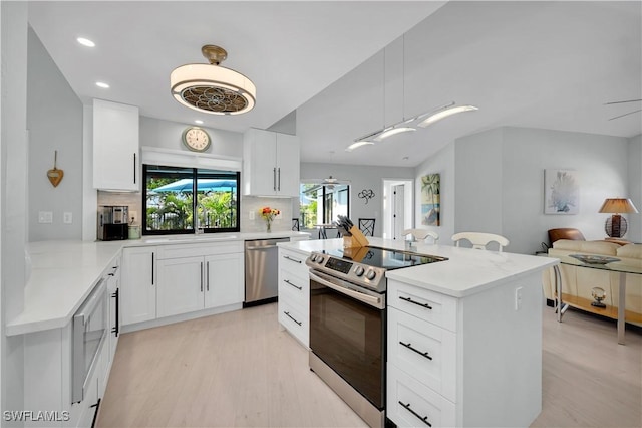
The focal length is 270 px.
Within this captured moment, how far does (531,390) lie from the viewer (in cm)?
155

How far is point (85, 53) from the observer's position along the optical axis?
203cm

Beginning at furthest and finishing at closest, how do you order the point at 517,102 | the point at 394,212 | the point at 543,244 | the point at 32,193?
the point at 394,212, the point at 543,244, the point at 517,102, the point at 32,193

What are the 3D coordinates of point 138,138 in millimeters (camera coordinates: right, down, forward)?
(-2133, -887, 3152)

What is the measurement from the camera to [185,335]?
2740mm

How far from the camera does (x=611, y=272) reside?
8.93 ft

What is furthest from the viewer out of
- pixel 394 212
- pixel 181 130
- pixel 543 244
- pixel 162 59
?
pixel 394 212

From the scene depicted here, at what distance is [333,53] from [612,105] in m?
5.87

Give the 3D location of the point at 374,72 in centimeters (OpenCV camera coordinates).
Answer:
(72, -189, 361)

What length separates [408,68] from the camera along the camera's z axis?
3.56 meters

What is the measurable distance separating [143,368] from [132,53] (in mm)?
2449

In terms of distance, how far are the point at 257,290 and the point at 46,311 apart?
265 cm

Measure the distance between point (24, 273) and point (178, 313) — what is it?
2283 millimetres

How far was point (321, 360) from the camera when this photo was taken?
6.55 feet

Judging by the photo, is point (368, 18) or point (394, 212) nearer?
point (368, 18)

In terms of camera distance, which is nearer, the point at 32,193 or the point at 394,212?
the point at 32,193

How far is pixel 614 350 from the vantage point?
2.38 metres

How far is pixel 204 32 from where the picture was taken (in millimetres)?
1831

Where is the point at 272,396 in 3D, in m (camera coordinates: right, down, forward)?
(-0.33, 1.25, 1.84)

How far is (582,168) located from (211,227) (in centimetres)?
751

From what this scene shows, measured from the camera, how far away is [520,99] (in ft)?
14.8

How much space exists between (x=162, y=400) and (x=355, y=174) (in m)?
6.66

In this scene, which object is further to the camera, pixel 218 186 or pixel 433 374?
pixel 218 186
